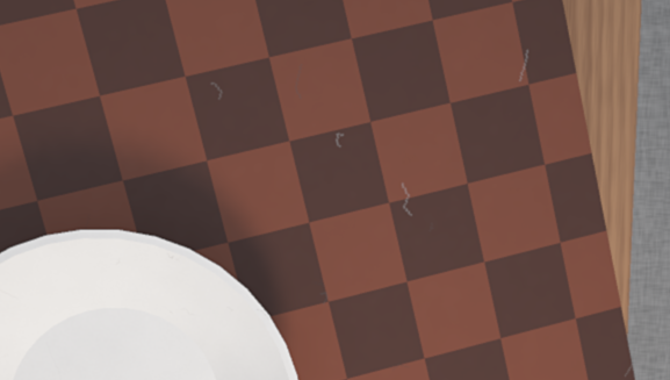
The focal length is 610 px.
How far away does the spot at pixel (56,206) sit from the point where this was shot? Give it in cm. A rough figure will do. Reply in plain English. As far as I can tell, the spot at pixel (56,206) is 23 cm from the camera.
In this photo, does the plate at (96,377) lie less than 10 cm from the point the shot was taken from? Write 1 for yes and 0 for no. 0
I want to know how far the spot at pixel (524,214) is from the camera. Give it in cm. A rough figure will do. Reply in plain English. Relative to the camera, the spot at pixel (524,214) sits at a depth of 25 cm.
Could you estimate how far the spot at pixel (591,328) is from the camera? Give it in cm. A rough figure will do. Reply in plain English. From the viewpoint of this photo, the spot at pixel (591,328) is 25 cm away.
